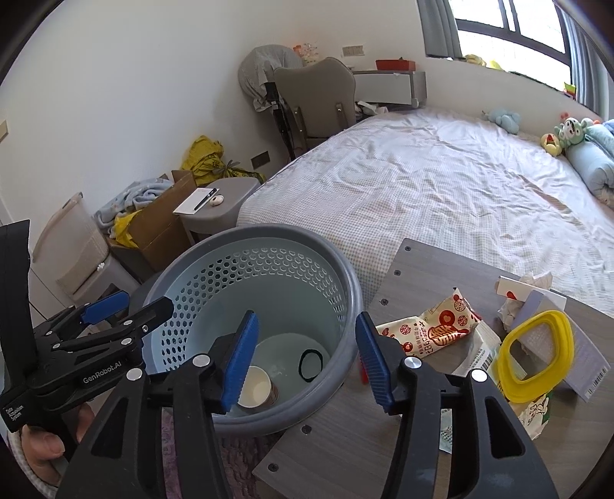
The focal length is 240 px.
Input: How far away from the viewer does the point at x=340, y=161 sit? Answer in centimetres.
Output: 70.9 centimetres.
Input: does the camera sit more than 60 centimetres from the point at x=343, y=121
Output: Yes.
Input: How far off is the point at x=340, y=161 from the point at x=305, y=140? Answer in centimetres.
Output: 76.5 centimetres.
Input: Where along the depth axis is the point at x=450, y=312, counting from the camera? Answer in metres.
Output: 0.183 metres.
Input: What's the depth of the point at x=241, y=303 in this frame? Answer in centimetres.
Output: 39.2 centimetres.
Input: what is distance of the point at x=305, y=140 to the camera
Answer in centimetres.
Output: 134.1 centimetres.
